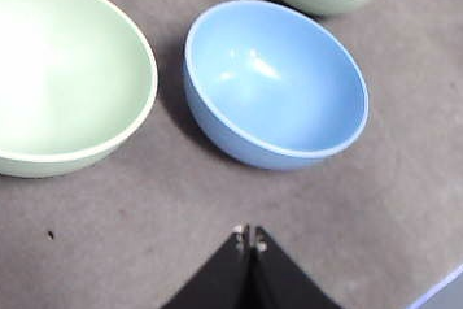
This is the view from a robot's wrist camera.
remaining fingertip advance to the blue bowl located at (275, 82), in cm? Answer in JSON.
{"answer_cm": 33.2}
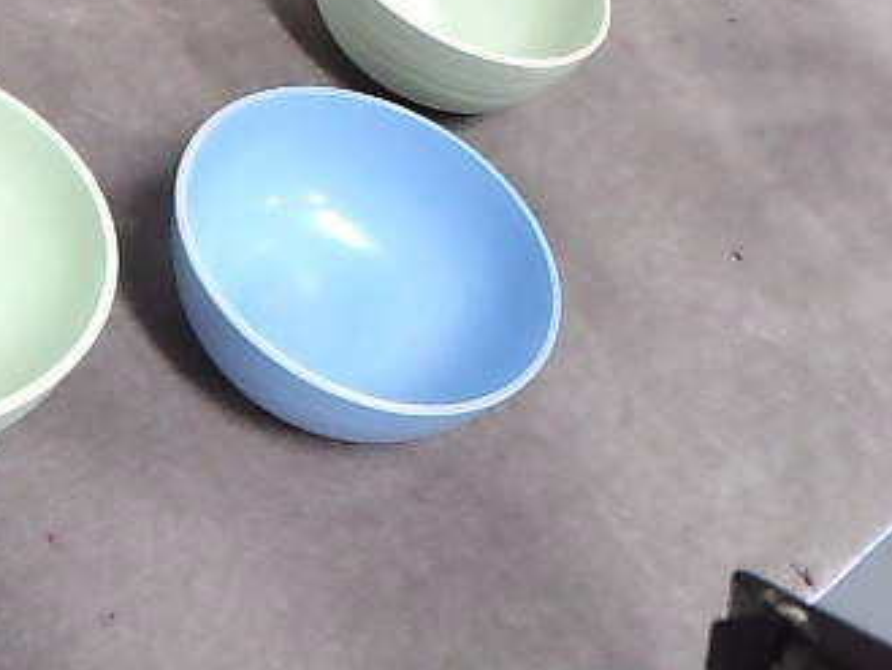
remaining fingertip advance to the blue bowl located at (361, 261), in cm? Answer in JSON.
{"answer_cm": 33.3}
